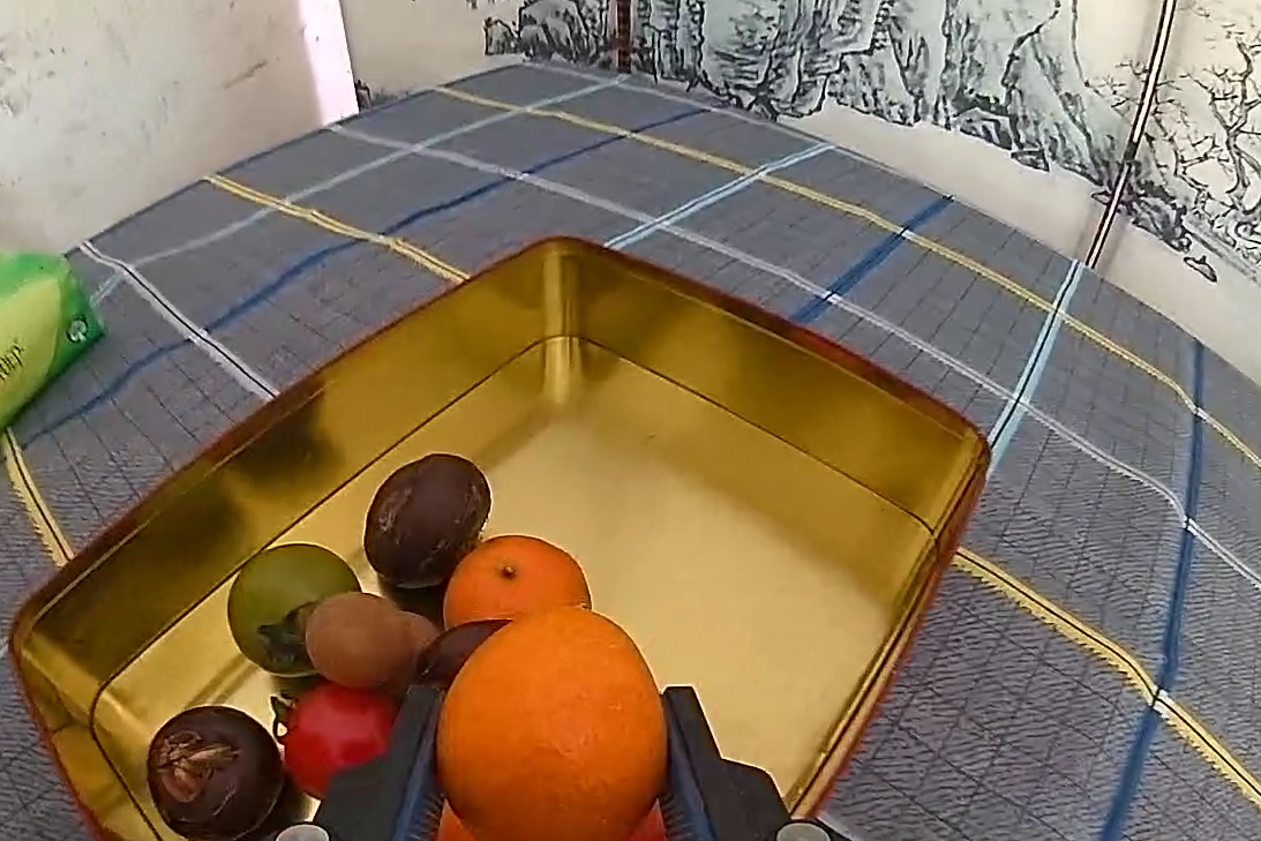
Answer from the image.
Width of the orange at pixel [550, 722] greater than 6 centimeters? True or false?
False.
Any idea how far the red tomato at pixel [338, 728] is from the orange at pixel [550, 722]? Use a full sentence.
Taking depth into account, the red tomato at pixel [338, 728] and the orange at pixel [550, 722] are 8.2 centimeters apart.
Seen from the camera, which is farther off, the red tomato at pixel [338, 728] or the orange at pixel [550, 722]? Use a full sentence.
Comparing the red tomato at pixel [338, 728] with the orange at pixel [550, 722], the object at greater depth is the red tomato.
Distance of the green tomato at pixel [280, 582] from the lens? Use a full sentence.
The distance from the camera to the green tomato at pixel [280, 582] is 17.4 centimeters.
